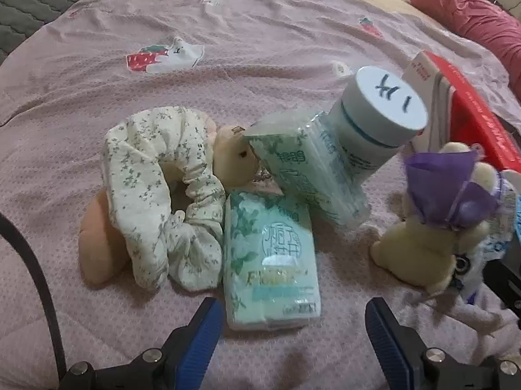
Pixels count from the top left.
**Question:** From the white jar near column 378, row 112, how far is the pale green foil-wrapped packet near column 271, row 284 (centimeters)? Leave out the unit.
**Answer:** 10.1

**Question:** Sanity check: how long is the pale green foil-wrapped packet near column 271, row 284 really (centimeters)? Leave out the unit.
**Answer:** 7.6

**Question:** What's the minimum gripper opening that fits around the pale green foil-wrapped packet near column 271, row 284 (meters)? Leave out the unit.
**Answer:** 0.050

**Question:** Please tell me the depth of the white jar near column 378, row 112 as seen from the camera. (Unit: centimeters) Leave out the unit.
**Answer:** 11.8

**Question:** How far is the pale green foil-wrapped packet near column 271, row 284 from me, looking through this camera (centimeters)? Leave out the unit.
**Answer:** 13.4

